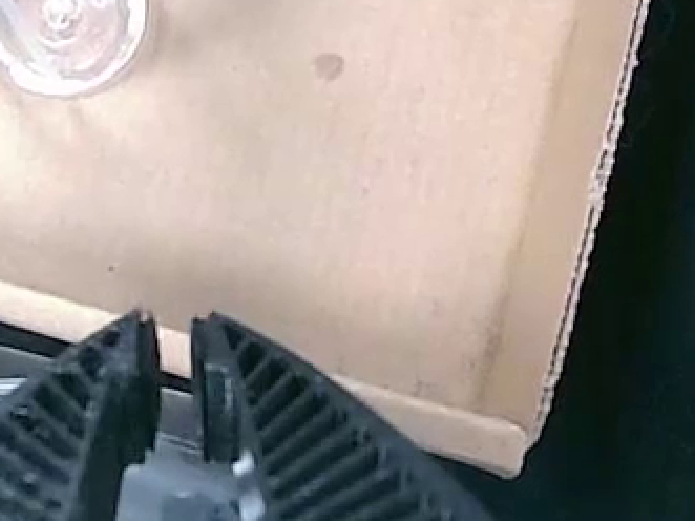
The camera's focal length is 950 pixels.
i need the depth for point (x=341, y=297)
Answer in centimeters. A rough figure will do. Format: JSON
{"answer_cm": 20}

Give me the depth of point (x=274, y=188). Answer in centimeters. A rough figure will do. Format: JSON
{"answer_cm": 21}

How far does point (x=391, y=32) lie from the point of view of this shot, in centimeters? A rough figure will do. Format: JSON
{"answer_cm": 21}

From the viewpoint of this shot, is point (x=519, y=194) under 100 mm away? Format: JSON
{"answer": false}

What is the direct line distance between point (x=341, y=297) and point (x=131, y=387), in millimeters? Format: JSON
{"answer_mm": 88}

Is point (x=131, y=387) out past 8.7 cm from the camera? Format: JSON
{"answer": true}

